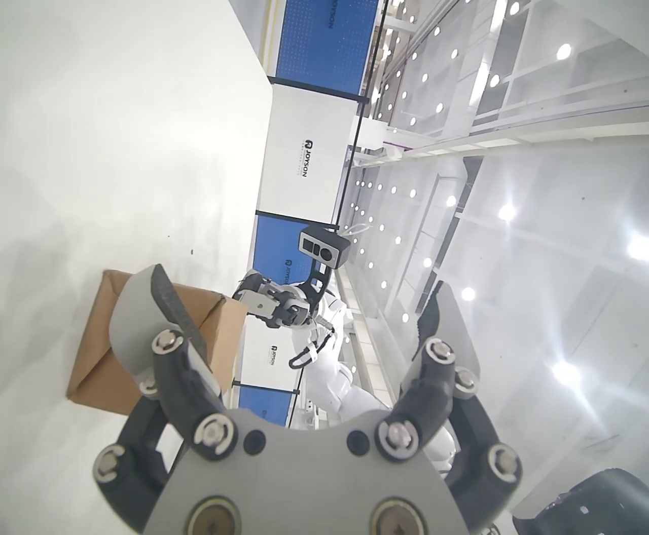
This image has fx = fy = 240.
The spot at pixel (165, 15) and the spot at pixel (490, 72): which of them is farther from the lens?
spot at pixel (490, 72)
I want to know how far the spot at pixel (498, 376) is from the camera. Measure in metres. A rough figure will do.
4.2
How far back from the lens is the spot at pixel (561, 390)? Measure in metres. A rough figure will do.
3.5
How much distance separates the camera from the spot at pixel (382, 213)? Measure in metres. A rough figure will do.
7.0
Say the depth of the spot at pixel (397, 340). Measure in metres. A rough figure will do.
6.3
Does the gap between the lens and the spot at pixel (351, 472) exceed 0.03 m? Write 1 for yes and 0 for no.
1
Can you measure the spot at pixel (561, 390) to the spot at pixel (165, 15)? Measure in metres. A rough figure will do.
5.7
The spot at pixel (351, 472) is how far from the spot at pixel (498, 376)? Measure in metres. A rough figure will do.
5.6
